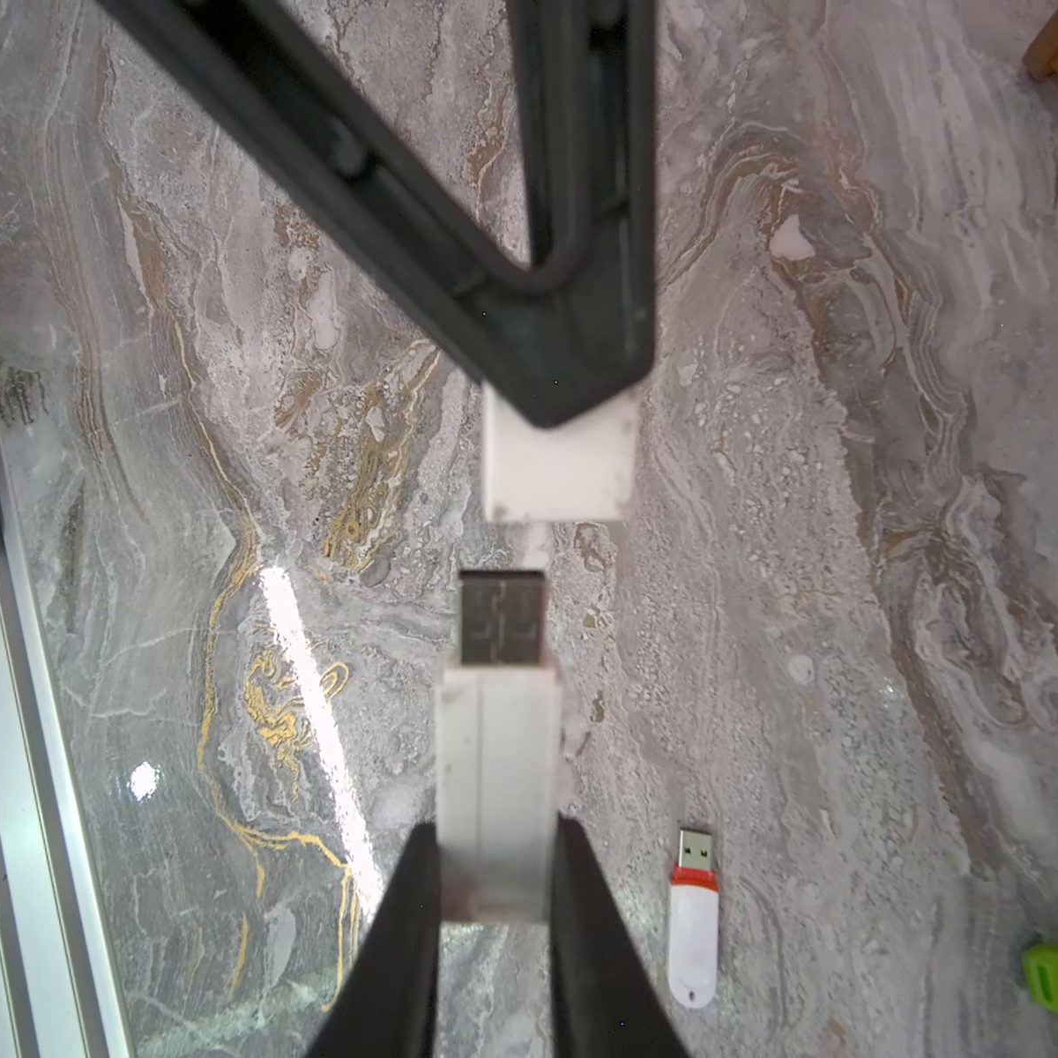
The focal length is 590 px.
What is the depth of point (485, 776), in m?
0.086
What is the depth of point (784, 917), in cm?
22.3
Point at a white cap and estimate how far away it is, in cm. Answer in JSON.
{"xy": [556, 466], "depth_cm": 6.8}
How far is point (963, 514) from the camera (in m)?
0.240
